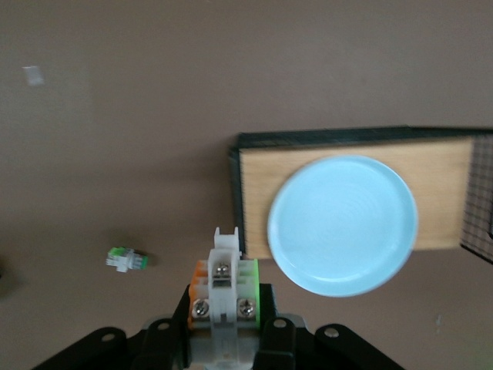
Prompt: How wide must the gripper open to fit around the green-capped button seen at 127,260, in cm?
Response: Looks like 4.2 cm.

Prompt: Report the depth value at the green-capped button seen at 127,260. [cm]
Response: Roughly 53.1 cm.

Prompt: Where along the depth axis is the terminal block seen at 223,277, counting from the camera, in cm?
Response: It's roughly 12.4 cm from the lens.

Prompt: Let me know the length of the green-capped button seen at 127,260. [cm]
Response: Looks like 7.0 cm.

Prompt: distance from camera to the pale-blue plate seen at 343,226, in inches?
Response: Approximately 15.2 in.

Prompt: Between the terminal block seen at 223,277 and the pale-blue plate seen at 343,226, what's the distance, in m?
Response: Around 0.295 m.

